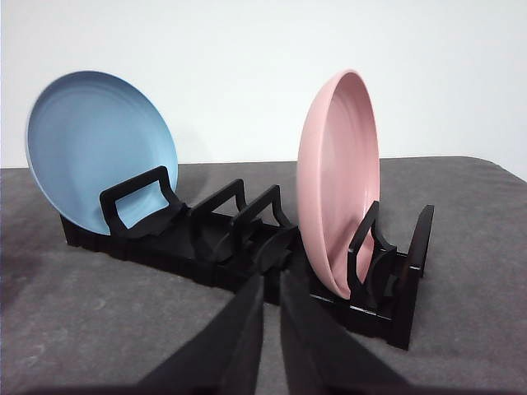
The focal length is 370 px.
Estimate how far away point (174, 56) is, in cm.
67.5
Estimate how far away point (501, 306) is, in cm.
34.6
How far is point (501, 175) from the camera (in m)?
0.649
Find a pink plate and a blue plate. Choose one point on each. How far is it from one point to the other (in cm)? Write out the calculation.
Pink plate: pixel (338, 169), depth ≈ 37.4 cm
Blue plate: pixel (97, 133), depth ≈ 46.0 cm
Difference across the image ≈ 28.5 cm
Depth difference = 46.0 - 37.4 = 8.6 cm
Straight-line distance = sqrt(difference across the image^2 + depth difference^2) = sqrt(28.5^2 + 8.6^2) = 29.8 cm
